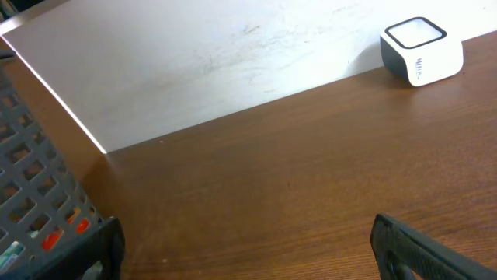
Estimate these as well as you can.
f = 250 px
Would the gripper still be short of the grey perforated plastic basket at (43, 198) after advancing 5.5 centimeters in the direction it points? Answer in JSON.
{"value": true}
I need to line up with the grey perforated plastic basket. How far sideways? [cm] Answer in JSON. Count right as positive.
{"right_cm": -21.2}
